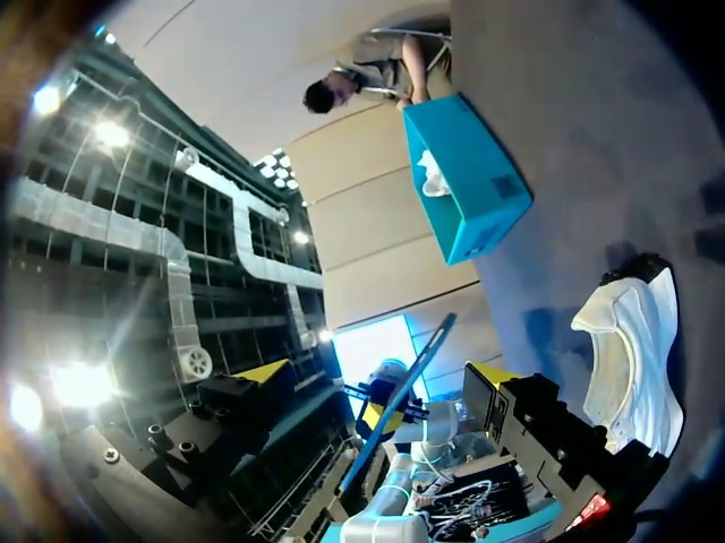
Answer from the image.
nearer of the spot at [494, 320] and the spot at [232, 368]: The spot at [494, 320].
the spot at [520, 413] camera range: 0.06 metres.
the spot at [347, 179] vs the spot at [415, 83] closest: The spot at [415, 83].
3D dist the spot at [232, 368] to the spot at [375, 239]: 4.01 metres.
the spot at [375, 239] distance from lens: 2.36 metres.
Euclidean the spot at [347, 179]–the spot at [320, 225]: 0.59 metres.
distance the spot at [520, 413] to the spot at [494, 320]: 0.90 metres.
